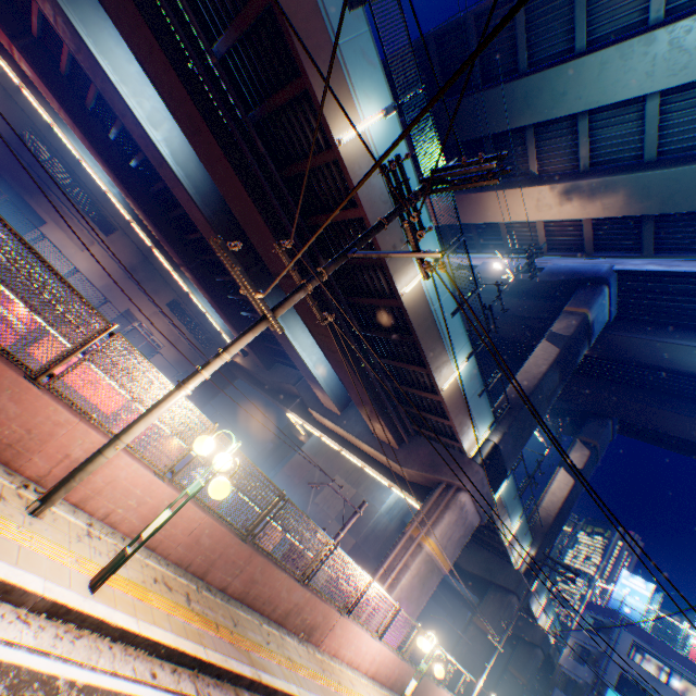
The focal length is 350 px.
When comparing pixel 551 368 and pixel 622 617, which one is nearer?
pixel 551 368

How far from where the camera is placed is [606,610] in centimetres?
3506

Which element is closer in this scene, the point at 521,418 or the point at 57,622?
the point at 57,622

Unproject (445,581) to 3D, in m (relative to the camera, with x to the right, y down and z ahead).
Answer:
(10.95, 26.25, 39.16)

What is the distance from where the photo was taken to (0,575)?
343cm

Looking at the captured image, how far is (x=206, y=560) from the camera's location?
699 cm

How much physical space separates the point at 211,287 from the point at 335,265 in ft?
77.7

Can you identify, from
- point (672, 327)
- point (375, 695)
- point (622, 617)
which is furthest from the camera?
point (622, 617)

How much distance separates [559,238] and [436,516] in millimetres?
19073

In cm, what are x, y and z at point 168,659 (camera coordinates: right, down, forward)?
(-245, 424, 473)

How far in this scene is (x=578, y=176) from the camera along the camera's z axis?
744 inches

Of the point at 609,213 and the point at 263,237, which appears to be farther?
the point at 609,213

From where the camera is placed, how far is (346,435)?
23.0 m

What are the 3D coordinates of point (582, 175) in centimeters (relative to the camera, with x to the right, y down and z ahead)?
(1266, -931, 1880)

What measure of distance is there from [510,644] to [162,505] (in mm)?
41366

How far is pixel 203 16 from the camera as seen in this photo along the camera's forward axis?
986cm

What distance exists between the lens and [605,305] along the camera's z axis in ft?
76.3

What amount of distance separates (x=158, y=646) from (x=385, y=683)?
11.9 meters

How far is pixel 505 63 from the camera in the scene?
18484 mm

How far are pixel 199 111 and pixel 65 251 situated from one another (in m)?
38.4

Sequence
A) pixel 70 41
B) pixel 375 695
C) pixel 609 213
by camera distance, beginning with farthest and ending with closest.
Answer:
pixel 609 213 > pixel 70 41 > pixel 375 695

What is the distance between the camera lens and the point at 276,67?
934cm

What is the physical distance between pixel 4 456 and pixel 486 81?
2557 cm
